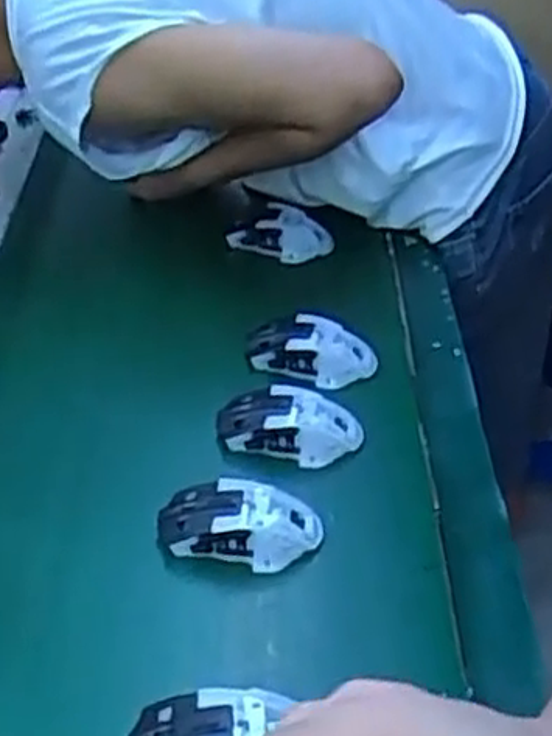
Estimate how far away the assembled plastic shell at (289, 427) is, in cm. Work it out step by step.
Opposite edges: (219, 411), (364, 442)
True size ≈ 11.8 cm
Size in pixels = √((364 - 219)² + (442 - 411)²) = 148 px
Focal length ≈ 1020 px
Distance from the camera = focal length × true size / size in pixels = 1020 × 11.8 / 148 = 81.3 cm
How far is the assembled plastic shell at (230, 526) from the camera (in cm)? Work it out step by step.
Opposite edges: (160, 510), (323, 541)
True size ≈ 12.0 cm
Size in pixels = √((323 - 160)² + (541 - 510)²) = 166 px
Distance from the camera = focal length × true size / size in pixels = 1020 × 12.0 / 166 = 73.7 cm
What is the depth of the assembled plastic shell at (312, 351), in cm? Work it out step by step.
Opposite edges: (251, 334), (377, 372)
True size ≈ 11.5 cm
Size in pixels = √((377 - 251)² + (372 - 334)²) = 132 px
Distance from the camera = focal length × true size / size in pixels = 1020 × 11.5 / 132 = 88.9 cm
